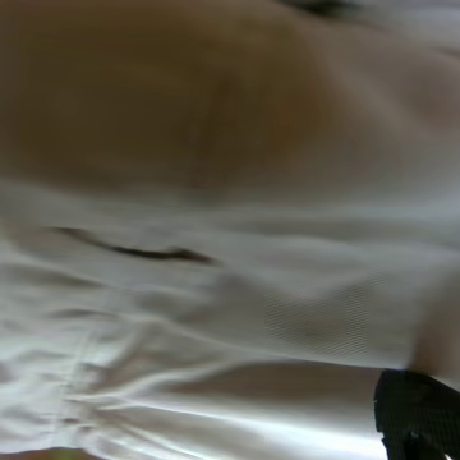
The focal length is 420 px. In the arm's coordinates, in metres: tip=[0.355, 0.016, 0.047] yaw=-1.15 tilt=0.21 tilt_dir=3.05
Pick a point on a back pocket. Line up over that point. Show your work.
Back pocket: at (145, 251)
Spot straight below the gripper: (197, 242)
Offset right in the picture ≈ -0.017 m
Offset up in the picture ≈ -0.007 m
Picture right, in the arm's axes = (cos(yaw), sin(yaw)) = (cos(-1.15), sin(-1.15)) = (0.408, -0.913)
Picture up, in the arm's axes = (-sin(yaw), cos(yaw)) = (0.913, 0.408)
Move = offset right * picture right + offset up * picture up = -0.017 * (0.408, -0.913) + (-0.007) * (0.913, 0.408) = (-0.013, 0.013) m
Target = tip + move = (0.355, 0.016) + (-0.013, 0.013) = (0.342, 0.029) m
Distance to move = sqrt((-0.013)^2 + 0.013^2) = 0.018 m
Lined up before moving (within 0.02 m)? 0.018 < 0.02, so yes
